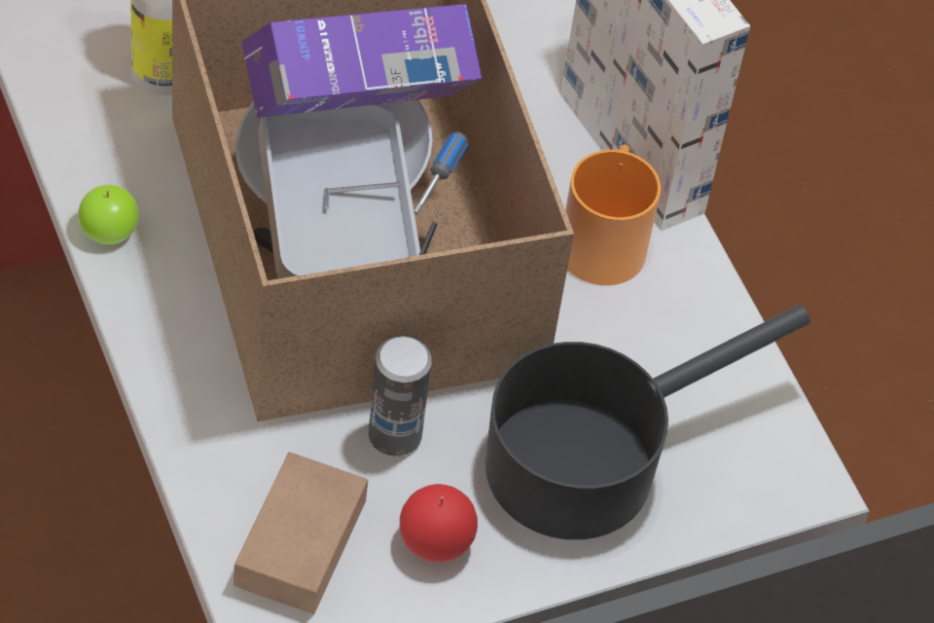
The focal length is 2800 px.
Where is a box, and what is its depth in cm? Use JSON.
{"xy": [301, 532], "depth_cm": 262.8}
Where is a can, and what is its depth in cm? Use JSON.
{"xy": [399, 395], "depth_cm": 265.0}
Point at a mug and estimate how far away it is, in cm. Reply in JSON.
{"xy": [611, 215], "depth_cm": 293.2}
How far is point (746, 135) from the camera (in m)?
3.855
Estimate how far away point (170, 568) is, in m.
3.365
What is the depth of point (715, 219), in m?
3.761
